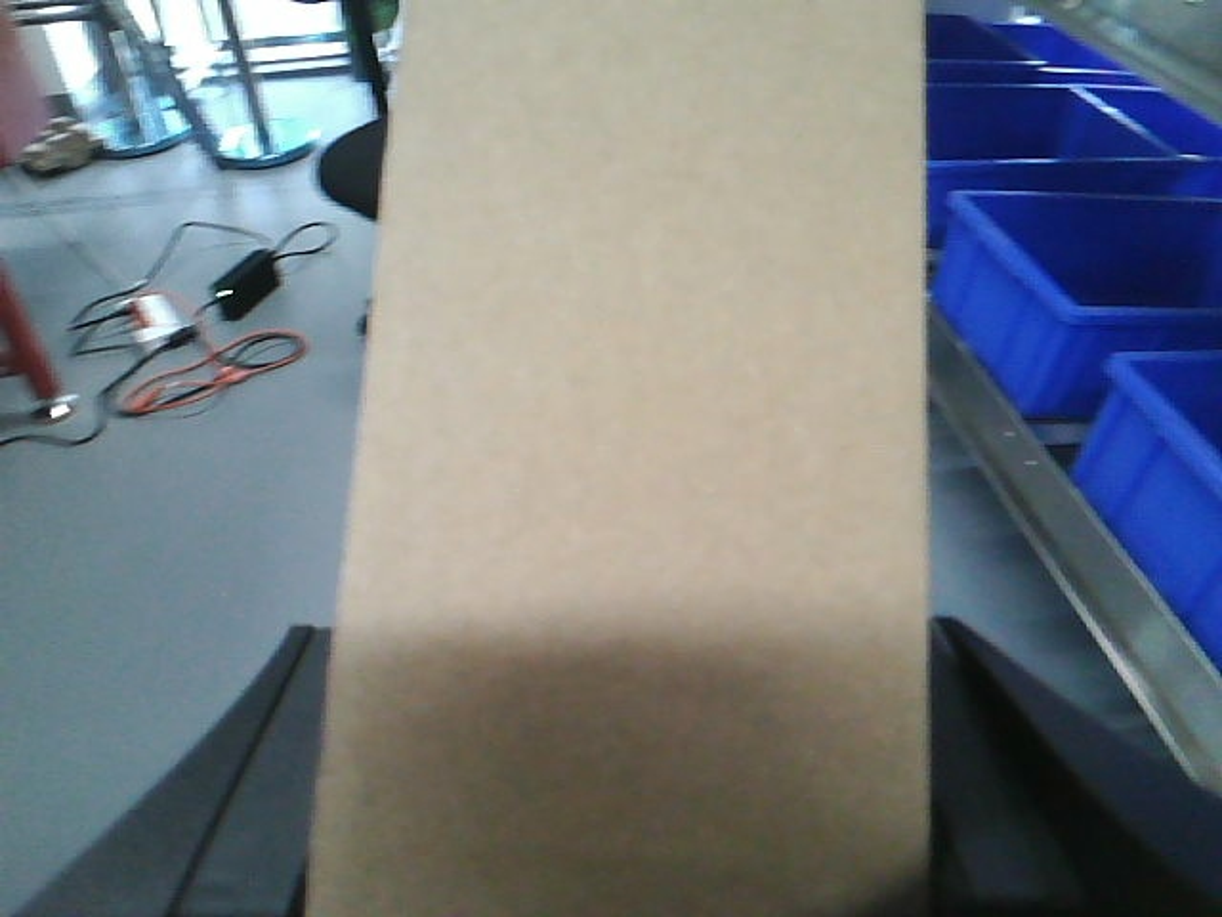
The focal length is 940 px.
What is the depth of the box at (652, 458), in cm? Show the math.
Real size ≈ 4.9 cm
Endpoints: (358, 458), (925, 458)
Size in pixels = 925 − 358 = 567 px
Distance from the camera = focal length × real size / size in pixels = 940 × 4.9 / 567 = 8.1 cm
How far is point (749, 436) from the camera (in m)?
0.07
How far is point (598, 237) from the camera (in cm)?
8.5
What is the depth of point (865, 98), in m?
0.09
